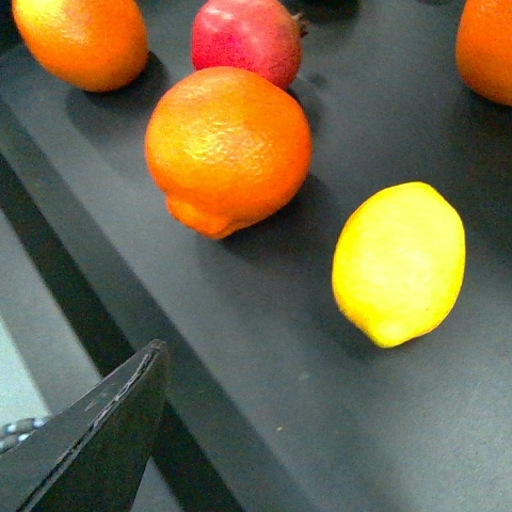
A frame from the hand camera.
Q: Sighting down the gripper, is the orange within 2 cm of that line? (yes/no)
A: No.
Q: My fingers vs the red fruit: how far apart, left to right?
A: 4.7 cm left.
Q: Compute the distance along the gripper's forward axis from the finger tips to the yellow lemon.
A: 9.0 cm.
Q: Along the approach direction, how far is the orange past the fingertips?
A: 14.0 cm.
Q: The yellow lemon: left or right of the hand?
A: Right.
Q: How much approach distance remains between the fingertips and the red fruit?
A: 25.0 cm.
